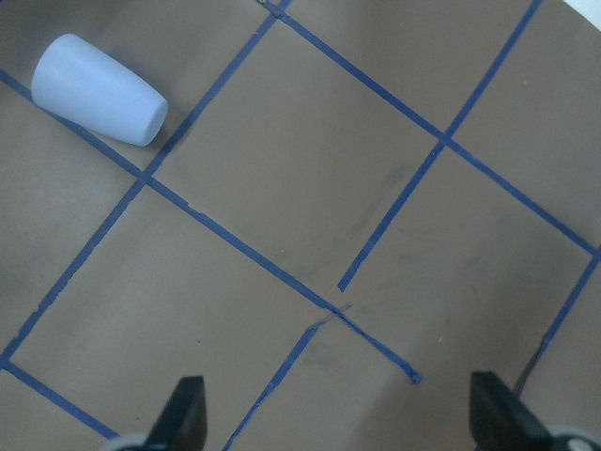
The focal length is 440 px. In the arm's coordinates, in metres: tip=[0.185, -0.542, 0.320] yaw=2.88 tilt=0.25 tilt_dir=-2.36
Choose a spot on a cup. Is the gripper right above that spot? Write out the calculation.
Cup: pixel (78, 84)
Where the gripper would land: (279, 314)
Offset right in the image ≈ -0.186 m
Offset up in the image ≈ 0.219 m
Image right, in the arm's axes = (cos(yaw), sin(yaw)) = (cos(2.88), sin(2.88)) = (-0.966, 0.259)
Image up, in the arm's axes = (-sin(yaw), cos(yaw)) = (-0.259, -0.966)
Move = offset right × image right + offset up × image up = -0.186 × (-0.966, 0.259) + 0.219 × (-0.259, -0.966) = (0.123, -0.260) m
Goal = tip + move = (0.185, -0.542) + (0.123, -0.260) = (0.308, -0.802) m
Distance to move = √(0.123² + (-0.260)²) = 0.288 m
Lined up (within 0.02 m)? 0.288 ≥ 0.02, so no
